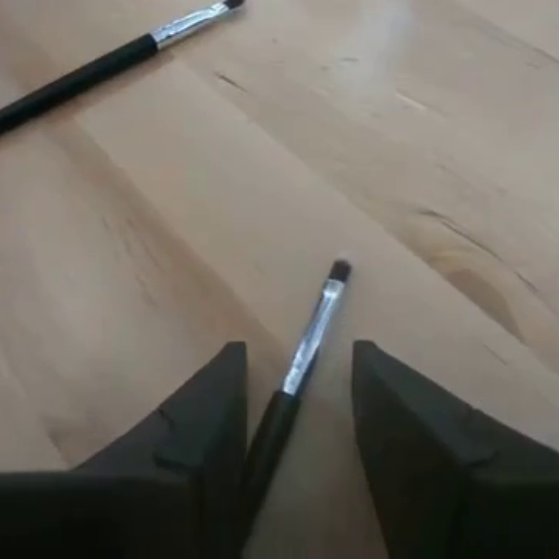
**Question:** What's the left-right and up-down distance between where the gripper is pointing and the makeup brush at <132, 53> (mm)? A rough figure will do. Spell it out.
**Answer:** Forty-nine millimetres left, sixty-eight millimetres up.

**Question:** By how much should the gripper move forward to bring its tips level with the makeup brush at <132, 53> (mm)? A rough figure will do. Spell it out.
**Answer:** Seventy-six millimetres.

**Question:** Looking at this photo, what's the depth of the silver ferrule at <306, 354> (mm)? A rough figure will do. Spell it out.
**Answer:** One hundred twelve millimetres.

